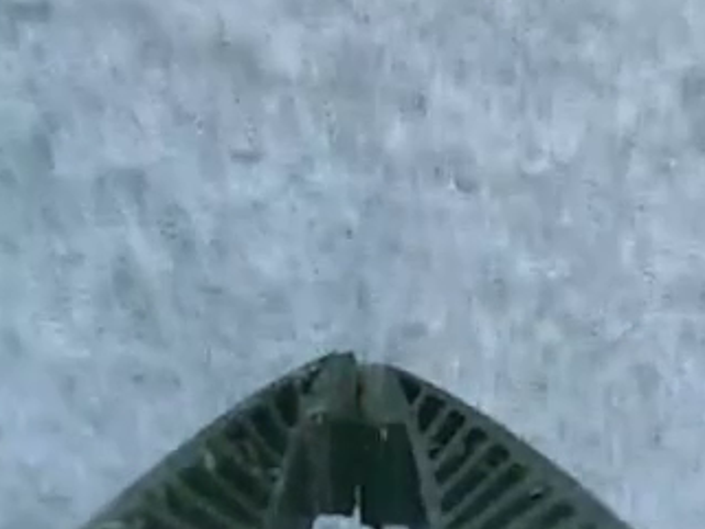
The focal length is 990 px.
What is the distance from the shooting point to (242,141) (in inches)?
5.86

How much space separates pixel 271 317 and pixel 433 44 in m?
0.047

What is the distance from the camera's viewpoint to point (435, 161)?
0.145 meters

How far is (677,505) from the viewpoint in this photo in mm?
138

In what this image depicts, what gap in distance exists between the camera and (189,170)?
0.490 feet

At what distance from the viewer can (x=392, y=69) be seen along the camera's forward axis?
147mm

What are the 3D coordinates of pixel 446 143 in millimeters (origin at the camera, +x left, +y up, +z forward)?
(-14, 18, 146)

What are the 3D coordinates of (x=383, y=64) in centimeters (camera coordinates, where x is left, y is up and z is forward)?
(-0.4, 3.0, 14.8)

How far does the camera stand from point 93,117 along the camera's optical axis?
0.498ft

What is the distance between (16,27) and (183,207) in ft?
0.124

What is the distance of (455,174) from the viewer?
0.476 ft

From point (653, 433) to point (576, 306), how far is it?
0.021 m

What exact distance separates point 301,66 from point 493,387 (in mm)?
55

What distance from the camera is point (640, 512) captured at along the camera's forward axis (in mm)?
139

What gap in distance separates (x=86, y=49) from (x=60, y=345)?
0.143ft

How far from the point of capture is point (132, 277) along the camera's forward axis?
0.149 metres

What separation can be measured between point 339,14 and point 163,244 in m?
0.043

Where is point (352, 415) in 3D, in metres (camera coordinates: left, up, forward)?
(0.000, -0.017, 0.115)
